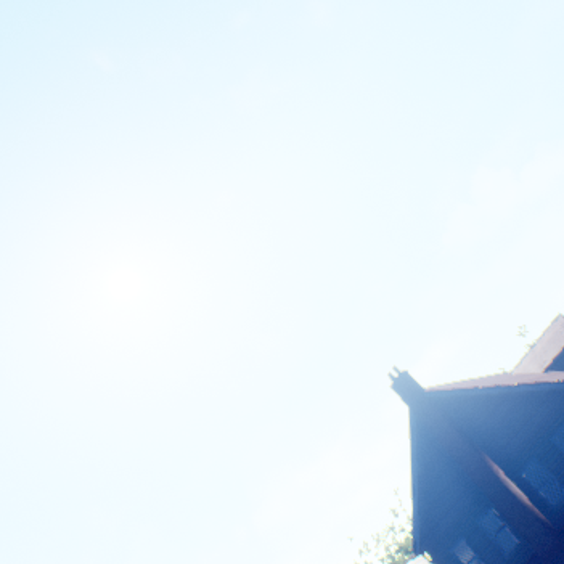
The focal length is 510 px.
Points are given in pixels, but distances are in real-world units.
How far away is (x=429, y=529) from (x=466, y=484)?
9.84ft

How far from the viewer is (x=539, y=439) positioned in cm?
2174

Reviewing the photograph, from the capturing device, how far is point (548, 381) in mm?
20957

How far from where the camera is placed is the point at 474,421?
23.6m

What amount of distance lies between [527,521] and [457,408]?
4.71 meters

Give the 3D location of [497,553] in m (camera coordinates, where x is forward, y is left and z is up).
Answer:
(23.02, -8.71, -10.78)

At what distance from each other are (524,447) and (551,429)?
4.56 feet

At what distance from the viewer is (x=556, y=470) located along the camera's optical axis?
21.3 metres

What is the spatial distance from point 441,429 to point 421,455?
210 centimetres

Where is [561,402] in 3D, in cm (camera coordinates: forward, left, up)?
(2112, -1078, -443)

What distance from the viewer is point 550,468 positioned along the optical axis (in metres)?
21.5

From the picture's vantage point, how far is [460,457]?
2346cm

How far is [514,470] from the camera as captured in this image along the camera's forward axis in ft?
73.6

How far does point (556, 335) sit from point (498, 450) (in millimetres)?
8168

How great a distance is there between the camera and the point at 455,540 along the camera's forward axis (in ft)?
79.8

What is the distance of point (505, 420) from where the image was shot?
22.7 m

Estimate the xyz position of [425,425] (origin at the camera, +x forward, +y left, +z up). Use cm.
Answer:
(2466, -641, -621)

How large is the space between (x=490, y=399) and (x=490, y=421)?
92cm
